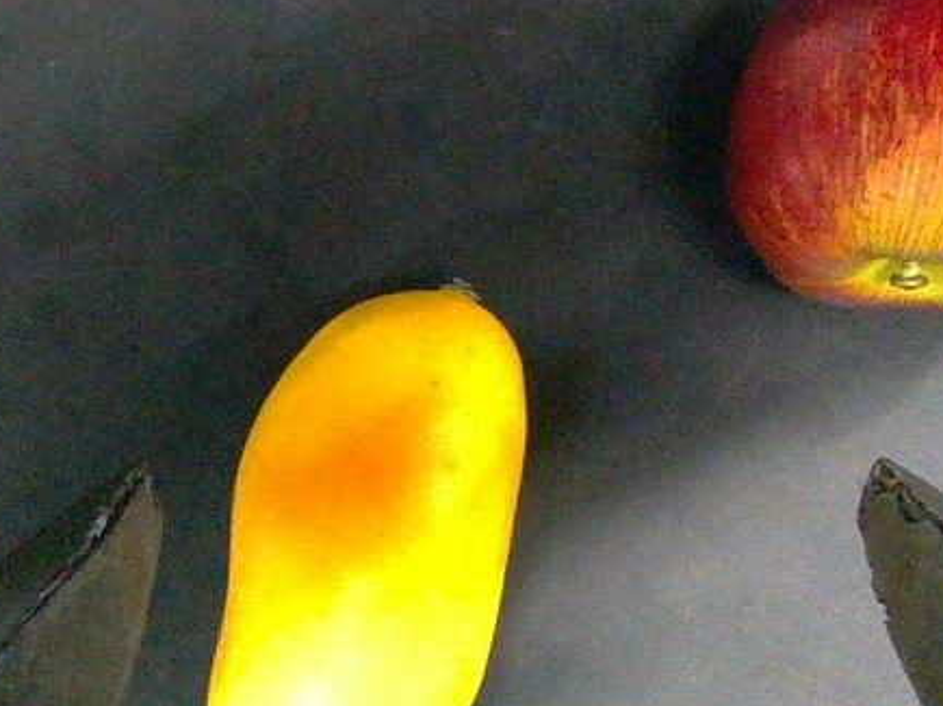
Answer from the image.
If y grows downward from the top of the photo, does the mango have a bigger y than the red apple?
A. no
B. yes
B
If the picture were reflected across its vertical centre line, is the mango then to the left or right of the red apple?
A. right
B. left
A
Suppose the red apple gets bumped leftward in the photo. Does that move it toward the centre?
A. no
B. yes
B
